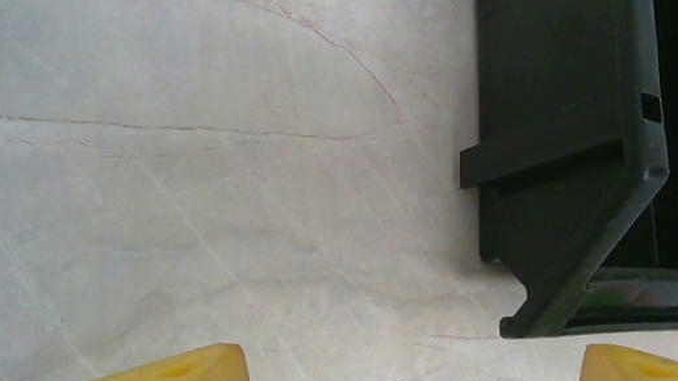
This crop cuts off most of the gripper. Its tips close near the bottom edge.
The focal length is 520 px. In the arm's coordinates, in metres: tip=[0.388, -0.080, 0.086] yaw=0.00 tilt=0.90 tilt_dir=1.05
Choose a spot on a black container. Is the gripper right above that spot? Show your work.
Black container: pixel (652, 163)
Spot straight below the gripper: (291, 360)
Gap right in the image ≈ 0.056 m
Gap up in the image ≈ 0.045 m
Image right, in the arm's axes = (cos(yaw), sin(yaw)) = (cos(0.00), sin(0.00)) = (1.000, 0.000)
Image up, in the arm's axes = (-sin(yaw), cos(yaw)) = (0.000, 1.000)
Move = gap right · image right + gap up · image up = 0.056 · (1.000, 0.000) + 0.045 · (0.000, 1.000) = (0.056, 0.045) m
New position = tip + move = (0.388, -0.080) + (0.056, 0.045) = (0.444, -0.035) m
Length of the move = √(0.056² + 0.045²) = 0.072 m
Lined up (within 0.02 m)? 0.072 ≥ 0.02, so no
